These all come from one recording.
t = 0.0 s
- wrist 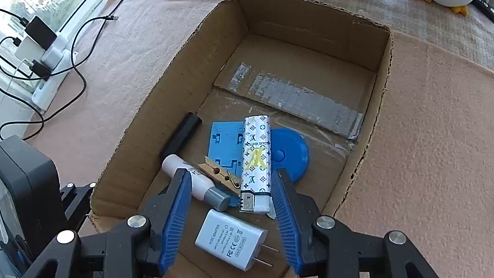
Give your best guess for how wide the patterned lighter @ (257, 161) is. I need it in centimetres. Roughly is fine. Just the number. 2
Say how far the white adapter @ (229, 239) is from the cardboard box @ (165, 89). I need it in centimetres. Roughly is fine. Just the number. 14
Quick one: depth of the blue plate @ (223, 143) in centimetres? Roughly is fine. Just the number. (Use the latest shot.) 22
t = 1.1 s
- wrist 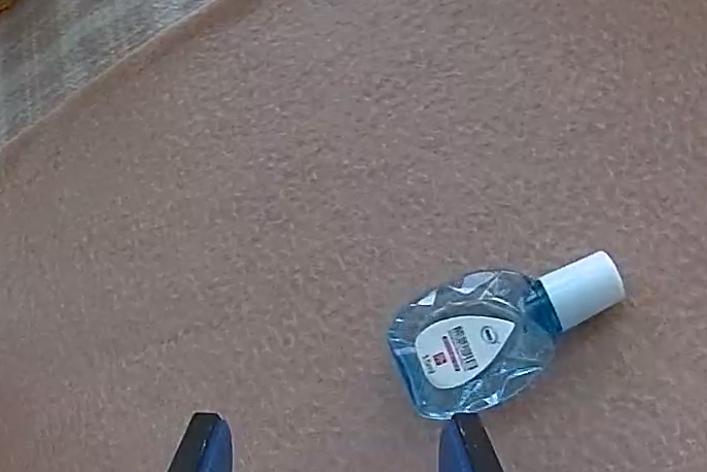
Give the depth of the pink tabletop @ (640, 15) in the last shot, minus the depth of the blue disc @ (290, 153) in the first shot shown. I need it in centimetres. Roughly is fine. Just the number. -4
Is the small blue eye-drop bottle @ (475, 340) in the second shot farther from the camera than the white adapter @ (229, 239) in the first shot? no
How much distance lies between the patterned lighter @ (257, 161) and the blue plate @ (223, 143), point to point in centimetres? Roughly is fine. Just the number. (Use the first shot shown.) 5
